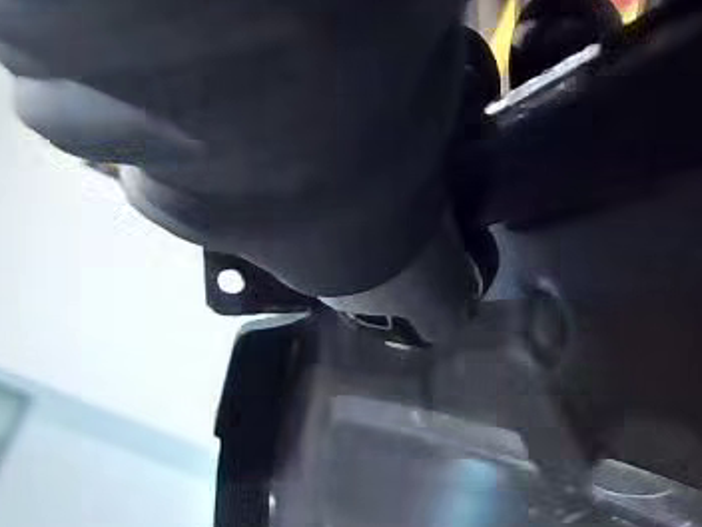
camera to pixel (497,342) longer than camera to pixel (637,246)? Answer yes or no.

yes

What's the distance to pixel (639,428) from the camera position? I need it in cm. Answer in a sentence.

The camera sees pixel (639,428) at a depth of 9.0 cm.

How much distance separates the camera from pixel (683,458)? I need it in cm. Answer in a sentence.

The camera sees pixel (683,458) at a depth of 8.3 cm.

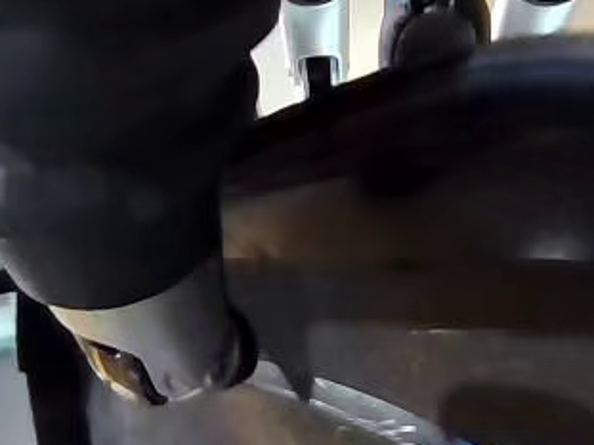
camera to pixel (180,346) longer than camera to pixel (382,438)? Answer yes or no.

no

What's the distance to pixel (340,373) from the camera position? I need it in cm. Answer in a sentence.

The camera sees pixel (340,373) at a depth of 10.6 cm.

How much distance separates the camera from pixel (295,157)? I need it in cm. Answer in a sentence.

The camera sees pixel (295,157) at a depth of 9.9 cm.

